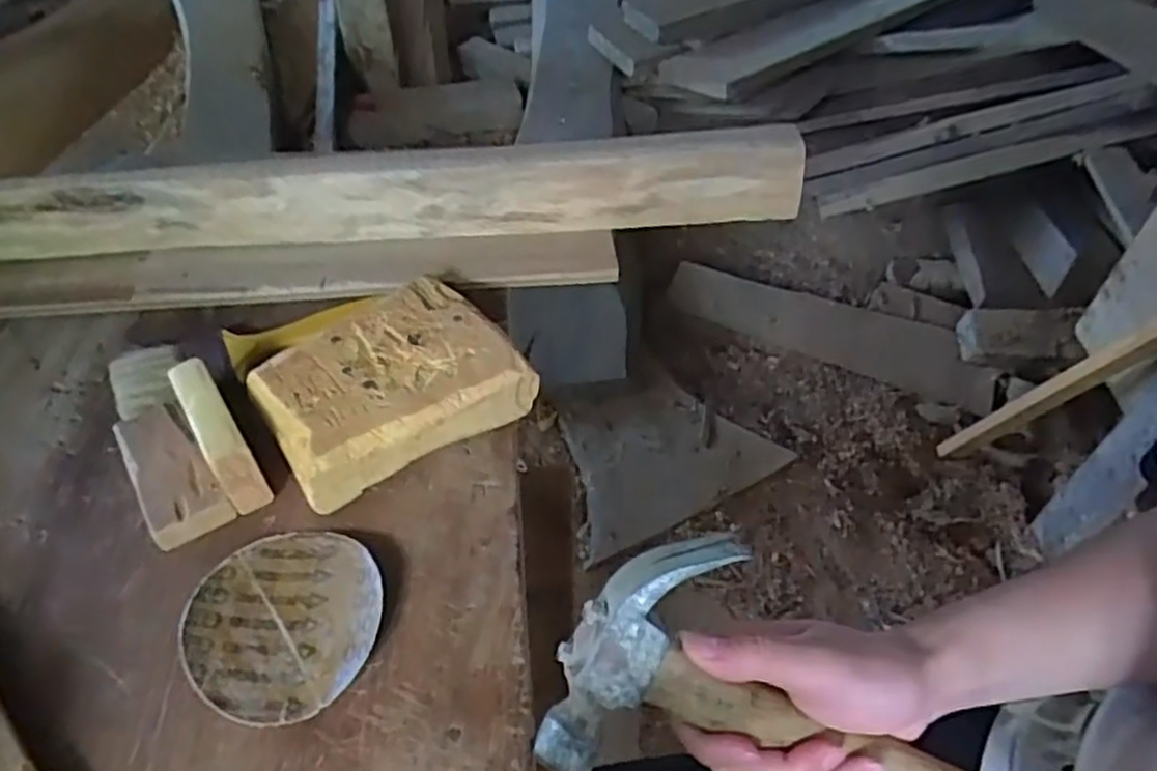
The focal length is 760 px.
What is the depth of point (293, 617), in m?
0.351
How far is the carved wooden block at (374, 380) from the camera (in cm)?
42.9
